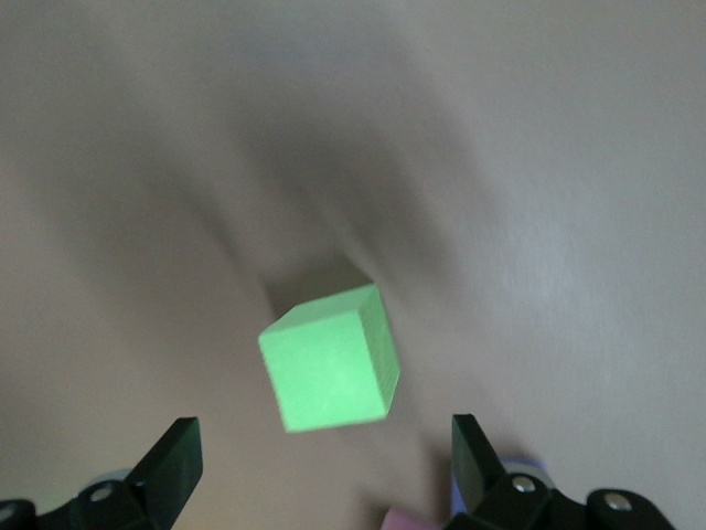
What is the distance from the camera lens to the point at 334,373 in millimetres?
224

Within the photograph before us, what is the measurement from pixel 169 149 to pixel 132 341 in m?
0.145

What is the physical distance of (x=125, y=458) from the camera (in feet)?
1.120

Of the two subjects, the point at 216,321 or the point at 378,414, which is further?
the point at 216,321

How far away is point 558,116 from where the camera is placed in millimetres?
233

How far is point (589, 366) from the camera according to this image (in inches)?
10.06

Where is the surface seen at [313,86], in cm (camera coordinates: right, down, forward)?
(-2.5, -10.8, 25.6)

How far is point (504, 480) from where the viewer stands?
106 mm

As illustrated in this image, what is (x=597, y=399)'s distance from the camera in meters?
0.258

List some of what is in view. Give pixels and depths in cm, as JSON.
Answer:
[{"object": "green block", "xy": [329, 358], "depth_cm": 22.4}]

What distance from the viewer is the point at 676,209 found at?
0.230 metres

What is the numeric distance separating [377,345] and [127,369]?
208 millimetres

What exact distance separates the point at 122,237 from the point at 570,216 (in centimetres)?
29.5

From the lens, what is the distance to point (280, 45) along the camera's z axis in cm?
25.5

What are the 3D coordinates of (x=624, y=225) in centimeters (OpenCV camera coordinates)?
(15.1, -2.3, 23.7)

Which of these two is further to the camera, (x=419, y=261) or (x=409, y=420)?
(x=409, y=420)

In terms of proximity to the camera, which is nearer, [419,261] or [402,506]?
[419,261]

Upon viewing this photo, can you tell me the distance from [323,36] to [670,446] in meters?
0.320
